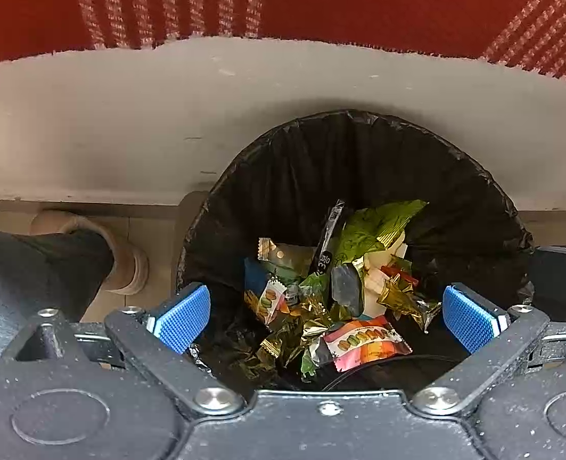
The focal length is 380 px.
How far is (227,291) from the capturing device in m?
0.347

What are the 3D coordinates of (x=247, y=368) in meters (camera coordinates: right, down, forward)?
(-0.038, 0.138, 0.364)

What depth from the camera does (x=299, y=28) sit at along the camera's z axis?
0.166 meters

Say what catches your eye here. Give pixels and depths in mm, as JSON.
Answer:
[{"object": "bin", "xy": [480, 200], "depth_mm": 331}, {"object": "grey-white counter", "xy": [127, 128], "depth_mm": 370}, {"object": "beige shoe", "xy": [127, 267], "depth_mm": 620}]

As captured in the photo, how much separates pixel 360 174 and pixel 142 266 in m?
0.452

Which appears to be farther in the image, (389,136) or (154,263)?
(154,263)

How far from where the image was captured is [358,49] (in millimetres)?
247

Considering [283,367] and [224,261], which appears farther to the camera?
[283,367]

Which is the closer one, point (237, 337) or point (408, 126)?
point (408, 126)

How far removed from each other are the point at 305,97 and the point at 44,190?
503 mm

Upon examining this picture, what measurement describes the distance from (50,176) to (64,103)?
24.0cm

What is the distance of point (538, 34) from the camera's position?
0.148 m

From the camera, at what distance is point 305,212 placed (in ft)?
1.269

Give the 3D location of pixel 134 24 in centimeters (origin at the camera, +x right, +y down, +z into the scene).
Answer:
(-7.4, -9.5, 15.3)

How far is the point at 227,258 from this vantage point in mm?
332

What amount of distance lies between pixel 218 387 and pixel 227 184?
233 millimetres

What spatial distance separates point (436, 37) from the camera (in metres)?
0.165

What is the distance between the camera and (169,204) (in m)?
0.614
